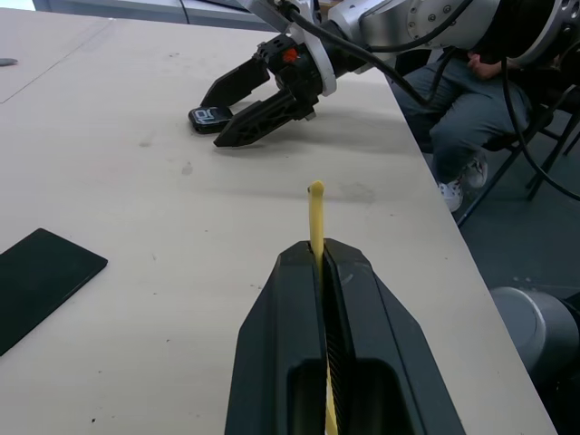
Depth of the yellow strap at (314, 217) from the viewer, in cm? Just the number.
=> 9.1
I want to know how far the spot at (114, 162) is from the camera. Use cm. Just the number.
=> 28.7
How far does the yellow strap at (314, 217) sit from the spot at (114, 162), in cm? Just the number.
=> 24.6
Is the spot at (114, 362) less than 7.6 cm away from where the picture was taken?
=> no
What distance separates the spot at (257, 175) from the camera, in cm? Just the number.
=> 28.8
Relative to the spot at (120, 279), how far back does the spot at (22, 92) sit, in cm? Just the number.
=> 16.3
